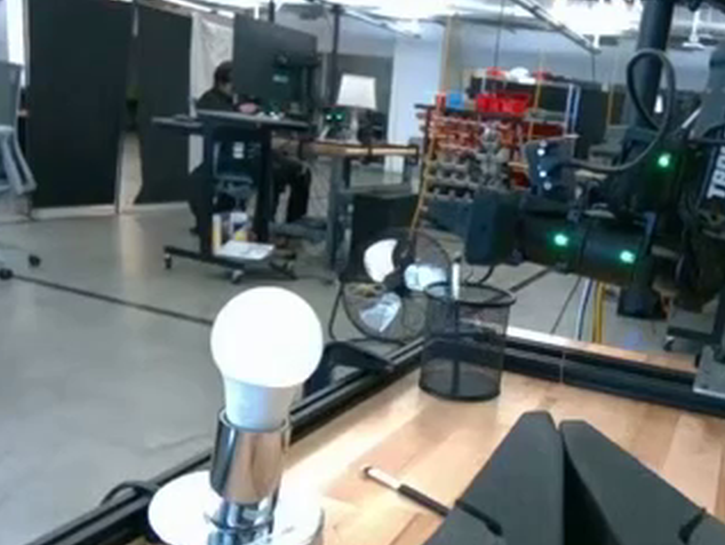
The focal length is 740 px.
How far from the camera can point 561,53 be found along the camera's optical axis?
4049 millimetres

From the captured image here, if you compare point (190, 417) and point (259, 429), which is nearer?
point (259, 429)

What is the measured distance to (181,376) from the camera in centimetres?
237.6

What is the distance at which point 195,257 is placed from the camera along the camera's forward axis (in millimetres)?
3429

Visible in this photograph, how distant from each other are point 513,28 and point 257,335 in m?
4.049

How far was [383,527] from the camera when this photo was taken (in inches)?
15.19

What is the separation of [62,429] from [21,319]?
32.28 inches

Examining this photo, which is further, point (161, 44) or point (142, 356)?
point (161, 44)

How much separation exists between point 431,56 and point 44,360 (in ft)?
8.887

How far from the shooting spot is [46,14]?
4.097 m

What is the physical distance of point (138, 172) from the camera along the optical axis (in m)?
4.424

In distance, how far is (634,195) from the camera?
1.880 ft

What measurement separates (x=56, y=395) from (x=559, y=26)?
3063 mm

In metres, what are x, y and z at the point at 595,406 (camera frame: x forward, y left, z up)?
(0.541, -0.178, -0.102)

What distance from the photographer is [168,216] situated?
4.161 metres

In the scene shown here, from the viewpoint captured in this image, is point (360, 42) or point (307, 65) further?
point (360, 42)

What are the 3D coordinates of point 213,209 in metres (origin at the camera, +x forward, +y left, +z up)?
(3.710, 0.678, 0.291)

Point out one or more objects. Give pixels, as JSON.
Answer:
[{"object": "small black cup", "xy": [463, 342]}]
